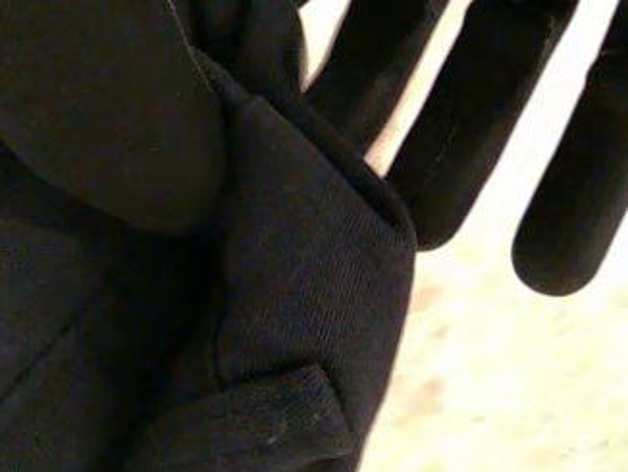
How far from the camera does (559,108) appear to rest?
2.240ft

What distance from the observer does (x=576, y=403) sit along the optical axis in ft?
2.059

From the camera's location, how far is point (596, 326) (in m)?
0.637

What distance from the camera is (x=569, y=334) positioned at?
641 mm

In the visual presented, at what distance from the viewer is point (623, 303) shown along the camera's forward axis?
0.636 metres

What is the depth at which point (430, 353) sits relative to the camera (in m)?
0.662

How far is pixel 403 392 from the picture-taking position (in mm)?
662

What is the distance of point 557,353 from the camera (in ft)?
2.098

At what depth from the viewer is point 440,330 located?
665 millimetres
